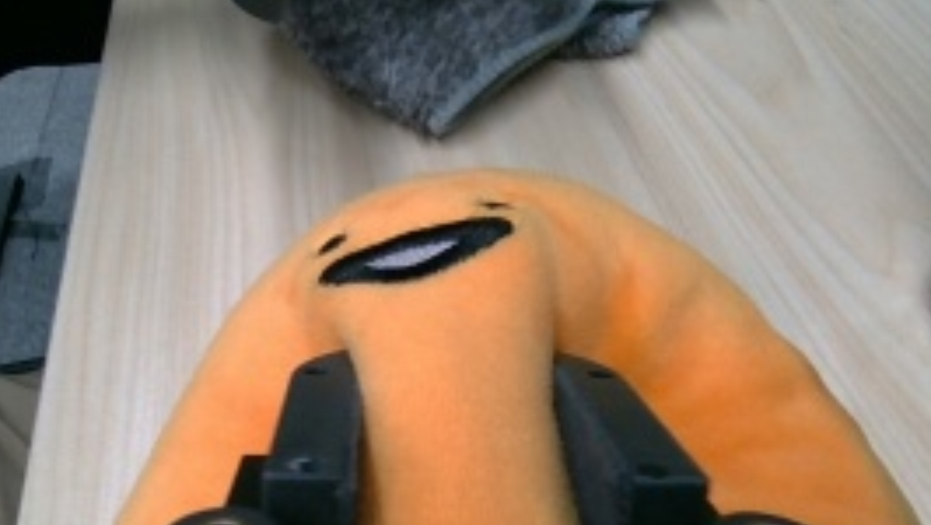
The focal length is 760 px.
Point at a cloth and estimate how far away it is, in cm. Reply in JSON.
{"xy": [421, 19], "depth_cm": 27.5}
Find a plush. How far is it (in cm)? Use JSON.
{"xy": [481, 271], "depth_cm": 12.9}
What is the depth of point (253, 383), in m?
0.134
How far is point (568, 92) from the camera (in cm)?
26.8
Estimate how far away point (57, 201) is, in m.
1.367
